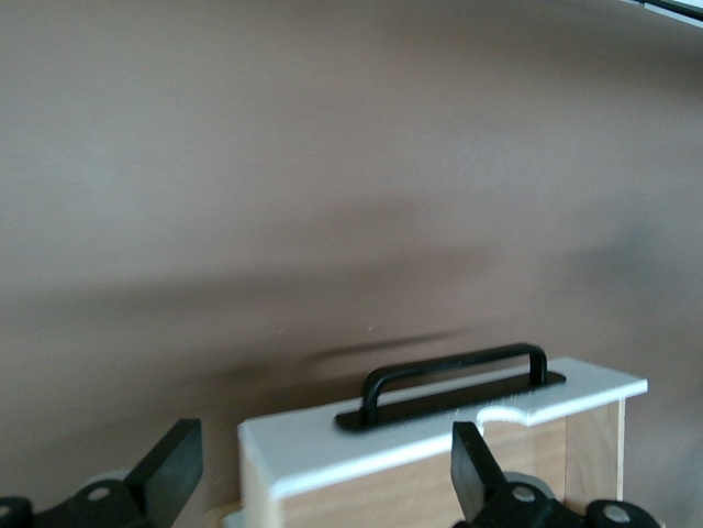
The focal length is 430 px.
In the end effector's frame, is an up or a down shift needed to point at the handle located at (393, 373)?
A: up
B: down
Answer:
B
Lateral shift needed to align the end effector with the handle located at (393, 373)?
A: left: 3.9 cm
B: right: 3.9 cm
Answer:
B
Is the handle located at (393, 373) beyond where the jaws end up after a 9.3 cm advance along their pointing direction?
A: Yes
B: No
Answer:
A
